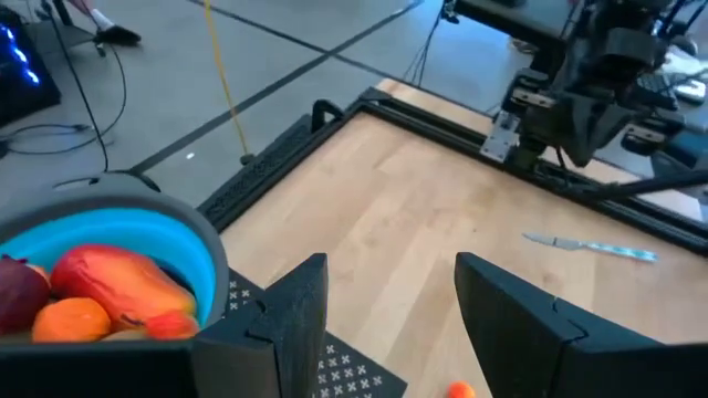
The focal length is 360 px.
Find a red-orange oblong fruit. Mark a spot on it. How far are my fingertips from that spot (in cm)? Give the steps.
Where the fingertips would meet: at (390, 265), depth: about 11.0 cm
Red-orange oblong fruit: at (102, 272), depth: about 26.7 cm
Forward = object depth - fingertip depth = 26.7 - 11.0 = 15.7 cm
Right of the fingertips: about -20.2 cm
Down from the fingertips: about 3.4 cm
Distance = sqrt(forward^2 + right^2 + down^2) = sqrt(15.7^2 + (-20.2)^2 + 3.4^2) = 25.8 cm
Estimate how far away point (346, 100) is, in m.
2.477
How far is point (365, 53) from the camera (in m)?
3.008
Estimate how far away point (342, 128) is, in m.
0.767
